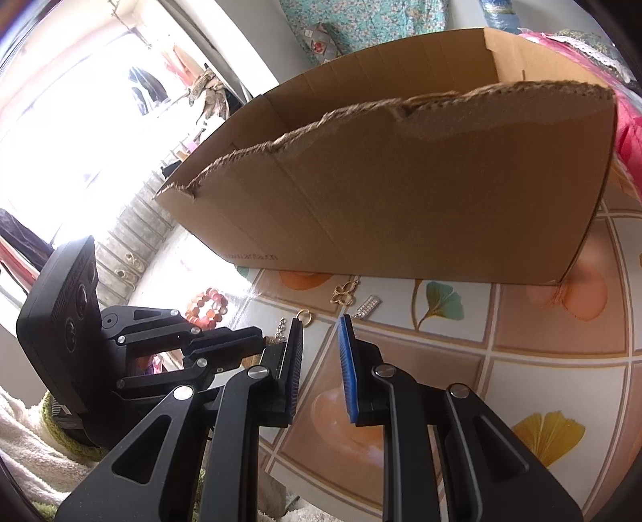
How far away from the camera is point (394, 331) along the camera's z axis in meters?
0.136

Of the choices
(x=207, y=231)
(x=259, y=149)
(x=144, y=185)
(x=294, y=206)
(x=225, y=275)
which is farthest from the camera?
(x=144, y=185)

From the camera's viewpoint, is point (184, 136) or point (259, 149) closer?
point (259, 149)

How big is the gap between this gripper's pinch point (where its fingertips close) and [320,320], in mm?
37

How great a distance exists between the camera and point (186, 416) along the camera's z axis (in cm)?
5.5

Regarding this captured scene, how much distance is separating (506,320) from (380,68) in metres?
0.269

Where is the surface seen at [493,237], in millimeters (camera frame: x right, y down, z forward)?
(78, -12, 89)

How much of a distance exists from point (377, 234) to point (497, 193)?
6.3 centimetres

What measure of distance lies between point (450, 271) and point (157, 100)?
7.697 feet

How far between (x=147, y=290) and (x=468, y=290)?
2210 millimetres

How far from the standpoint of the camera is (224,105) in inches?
60.82

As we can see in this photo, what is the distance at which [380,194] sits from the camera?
0.318ft

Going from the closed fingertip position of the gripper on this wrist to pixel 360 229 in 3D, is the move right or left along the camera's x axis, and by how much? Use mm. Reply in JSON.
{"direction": "right", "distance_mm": 20}

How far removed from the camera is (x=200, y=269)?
0.296 m

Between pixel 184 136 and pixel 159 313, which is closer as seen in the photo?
pixel 159 313

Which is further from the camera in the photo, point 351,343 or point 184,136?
point 184,136

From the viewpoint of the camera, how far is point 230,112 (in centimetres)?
164.2

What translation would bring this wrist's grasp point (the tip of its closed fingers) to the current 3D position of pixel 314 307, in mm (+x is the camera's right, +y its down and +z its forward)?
(-4, -6, 46)

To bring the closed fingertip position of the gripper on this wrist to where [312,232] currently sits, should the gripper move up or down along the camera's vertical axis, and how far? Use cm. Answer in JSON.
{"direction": "up", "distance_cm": 5.5}

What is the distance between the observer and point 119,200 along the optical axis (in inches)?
68.70

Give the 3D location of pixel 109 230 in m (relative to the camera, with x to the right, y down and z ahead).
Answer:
(-2.001, -0.333, 1.706)

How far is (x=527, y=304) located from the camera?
9.9cm

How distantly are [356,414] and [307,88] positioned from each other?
0.332m

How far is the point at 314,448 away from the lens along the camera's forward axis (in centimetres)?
11.3

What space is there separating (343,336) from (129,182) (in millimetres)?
2646

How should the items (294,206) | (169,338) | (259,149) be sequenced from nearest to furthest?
(259,149) < (294,206) < (169,338)

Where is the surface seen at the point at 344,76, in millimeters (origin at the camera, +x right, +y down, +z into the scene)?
(30, -221, 226)
